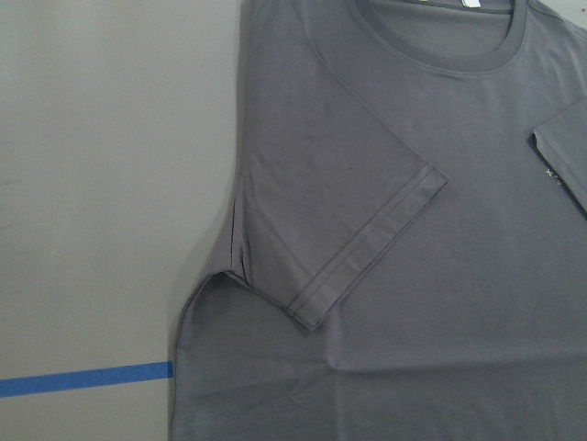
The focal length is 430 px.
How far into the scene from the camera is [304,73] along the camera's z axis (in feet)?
1.195

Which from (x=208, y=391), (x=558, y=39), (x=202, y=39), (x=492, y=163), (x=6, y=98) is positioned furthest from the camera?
(x=558, y=39)

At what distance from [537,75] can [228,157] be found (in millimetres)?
321

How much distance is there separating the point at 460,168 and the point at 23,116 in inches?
13.56

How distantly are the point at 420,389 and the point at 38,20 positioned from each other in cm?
39.7

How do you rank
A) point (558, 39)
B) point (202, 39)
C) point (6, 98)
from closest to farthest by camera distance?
point (6, 98), point (202, 39), point (558, 39)

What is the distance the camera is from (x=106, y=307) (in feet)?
0.908

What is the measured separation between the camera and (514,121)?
39.7cm

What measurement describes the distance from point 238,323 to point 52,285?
0.401 feet

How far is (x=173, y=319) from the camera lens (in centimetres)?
28.3

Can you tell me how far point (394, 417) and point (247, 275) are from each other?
14.1 cm

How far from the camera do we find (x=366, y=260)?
1.059ft

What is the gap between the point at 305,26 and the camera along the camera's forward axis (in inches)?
14.96

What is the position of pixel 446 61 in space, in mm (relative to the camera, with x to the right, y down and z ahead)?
(144, -153, 403)

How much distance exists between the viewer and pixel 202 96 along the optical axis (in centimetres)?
33.7

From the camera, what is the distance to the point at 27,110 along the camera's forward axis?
0.305m

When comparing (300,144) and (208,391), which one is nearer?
(208,391)

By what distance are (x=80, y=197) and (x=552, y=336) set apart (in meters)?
0.370

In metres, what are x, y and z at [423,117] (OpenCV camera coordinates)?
(0.114, -0.094, 0.378)

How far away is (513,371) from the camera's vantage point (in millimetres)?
321

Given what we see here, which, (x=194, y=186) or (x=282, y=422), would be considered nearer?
(x=282, y=422)

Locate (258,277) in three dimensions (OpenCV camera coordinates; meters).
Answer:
(-0.025, 0.038, 0.302)
